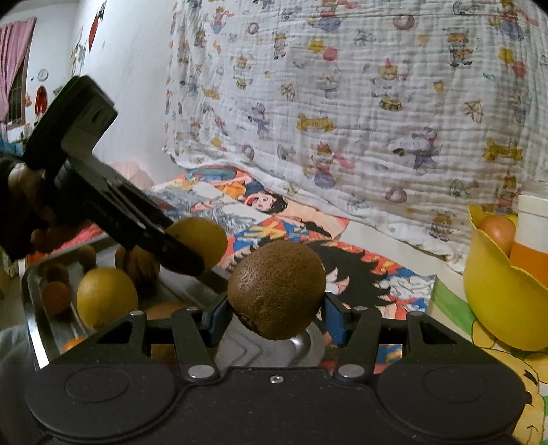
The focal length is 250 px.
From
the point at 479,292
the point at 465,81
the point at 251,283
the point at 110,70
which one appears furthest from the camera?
the point at 110,70

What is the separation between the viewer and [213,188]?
496mm

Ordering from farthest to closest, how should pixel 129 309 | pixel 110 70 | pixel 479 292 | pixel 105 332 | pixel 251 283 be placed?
pixel 110 70 > pixel 479 292 > pixel 129 309 > pixel 251 283 > pixel 105 332

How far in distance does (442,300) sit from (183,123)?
73.3cm

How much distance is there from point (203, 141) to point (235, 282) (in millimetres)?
585

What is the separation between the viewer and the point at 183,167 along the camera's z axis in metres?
0.68

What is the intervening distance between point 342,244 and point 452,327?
0.18 meters

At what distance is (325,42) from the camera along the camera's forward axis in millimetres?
337

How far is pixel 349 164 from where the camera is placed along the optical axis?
0.40 m

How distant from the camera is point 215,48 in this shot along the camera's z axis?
498 mm

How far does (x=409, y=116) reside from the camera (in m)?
0.31

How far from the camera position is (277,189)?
0.49m

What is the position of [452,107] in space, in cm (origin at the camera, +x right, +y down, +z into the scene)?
(24.8, -18.1, 26.3)

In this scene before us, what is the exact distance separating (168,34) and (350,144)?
769 mm

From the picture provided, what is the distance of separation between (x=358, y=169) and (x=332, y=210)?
0.281 feet

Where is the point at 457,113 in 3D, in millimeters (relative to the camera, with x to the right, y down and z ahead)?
(254, -173, 262)

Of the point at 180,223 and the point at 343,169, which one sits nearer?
the point at 180,223

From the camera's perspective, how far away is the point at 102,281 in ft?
0.55

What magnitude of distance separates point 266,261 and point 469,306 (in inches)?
11.00

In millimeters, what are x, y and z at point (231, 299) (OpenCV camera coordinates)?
(-23, 32, 128)

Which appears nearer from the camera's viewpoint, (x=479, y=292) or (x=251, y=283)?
(x=251, y=283)

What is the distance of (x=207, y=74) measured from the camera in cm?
54.5

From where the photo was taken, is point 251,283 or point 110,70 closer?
point 251,283
